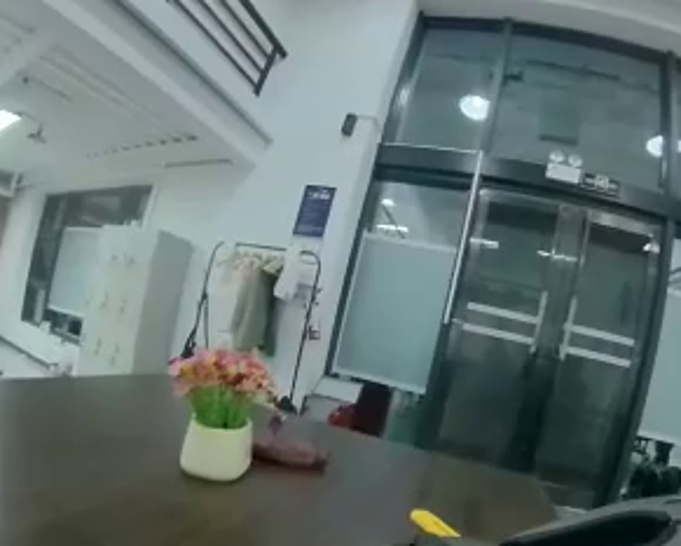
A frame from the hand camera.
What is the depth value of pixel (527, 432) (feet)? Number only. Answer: 7.7
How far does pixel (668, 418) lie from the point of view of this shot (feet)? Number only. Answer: 6.5
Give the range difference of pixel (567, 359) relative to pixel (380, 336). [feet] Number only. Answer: -2.1
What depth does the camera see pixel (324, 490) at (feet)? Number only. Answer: 1.6
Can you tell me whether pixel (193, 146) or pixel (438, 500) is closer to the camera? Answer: pixel (438, 500)
